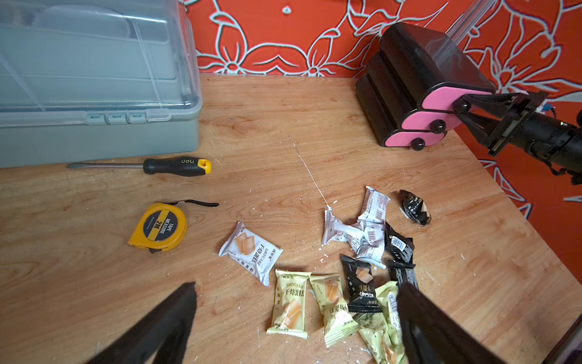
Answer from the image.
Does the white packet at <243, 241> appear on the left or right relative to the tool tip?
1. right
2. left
2.
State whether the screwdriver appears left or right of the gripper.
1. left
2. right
1.
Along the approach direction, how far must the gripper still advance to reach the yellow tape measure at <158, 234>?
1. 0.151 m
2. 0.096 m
1.
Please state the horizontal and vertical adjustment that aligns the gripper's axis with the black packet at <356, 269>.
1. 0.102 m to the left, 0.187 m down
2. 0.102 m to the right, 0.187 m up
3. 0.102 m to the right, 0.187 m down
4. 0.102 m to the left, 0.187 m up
3.
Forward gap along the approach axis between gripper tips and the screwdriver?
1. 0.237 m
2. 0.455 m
1.
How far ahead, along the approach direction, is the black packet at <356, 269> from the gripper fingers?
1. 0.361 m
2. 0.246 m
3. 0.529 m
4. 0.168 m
4.
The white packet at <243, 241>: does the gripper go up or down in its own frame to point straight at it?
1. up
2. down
2.
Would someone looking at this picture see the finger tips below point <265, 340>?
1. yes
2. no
2.
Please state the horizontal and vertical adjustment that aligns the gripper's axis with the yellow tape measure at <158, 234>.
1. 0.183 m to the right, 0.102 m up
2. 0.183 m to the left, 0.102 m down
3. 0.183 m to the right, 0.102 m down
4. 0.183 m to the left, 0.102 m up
2.
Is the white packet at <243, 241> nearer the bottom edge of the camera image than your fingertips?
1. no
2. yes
1.
